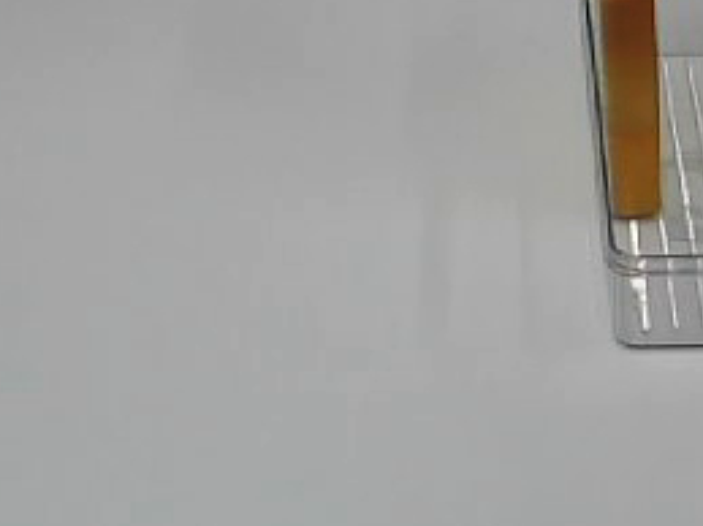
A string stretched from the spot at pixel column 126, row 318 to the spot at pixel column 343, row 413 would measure 9.2 cm.
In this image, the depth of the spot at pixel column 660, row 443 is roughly 43.7 cm.
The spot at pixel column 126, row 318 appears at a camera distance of 49.6 cm.
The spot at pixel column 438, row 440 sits 44.6 cm from the camera.
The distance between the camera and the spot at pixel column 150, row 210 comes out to 53.8 cm.
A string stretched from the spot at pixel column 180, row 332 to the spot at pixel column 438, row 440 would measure 10.5 cm.
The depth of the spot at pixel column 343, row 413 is 45.8 cm.
